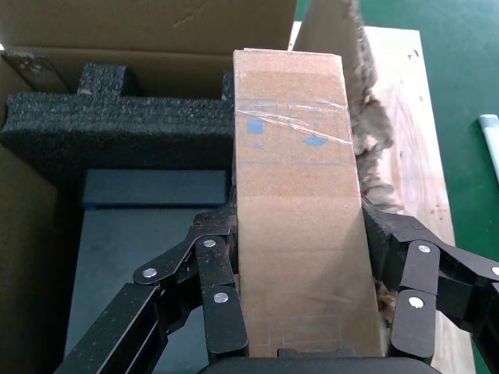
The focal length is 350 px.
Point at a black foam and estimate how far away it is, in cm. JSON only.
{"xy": [91, 129], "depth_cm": 30.9}
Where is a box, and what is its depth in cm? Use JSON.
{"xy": [305, 274], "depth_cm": 13.3}
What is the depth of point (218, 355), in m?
0.08
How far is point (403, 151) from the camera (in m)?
0.96
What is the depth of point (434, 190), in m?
0.95
